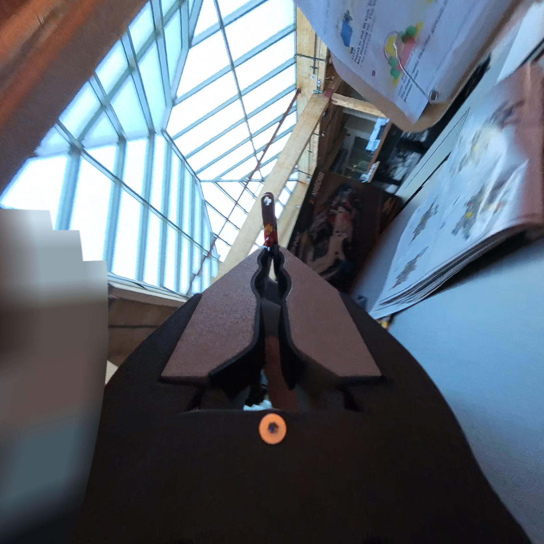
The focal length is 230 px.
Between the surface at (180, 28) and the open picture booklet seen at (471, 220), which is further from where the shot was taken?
The surface at (180, 28).
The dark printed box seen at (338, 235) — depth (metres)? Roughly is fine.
0.74 metres.
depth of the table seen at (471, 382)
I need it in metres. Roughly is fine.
0.14 metres.
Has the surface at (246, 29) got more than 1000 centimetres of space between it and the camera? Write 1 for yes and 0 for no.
0
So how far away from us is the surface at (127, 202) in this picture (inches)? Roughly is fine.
170 inches.
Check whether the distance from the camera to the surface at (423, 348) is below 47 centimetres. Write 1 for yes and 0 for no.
1
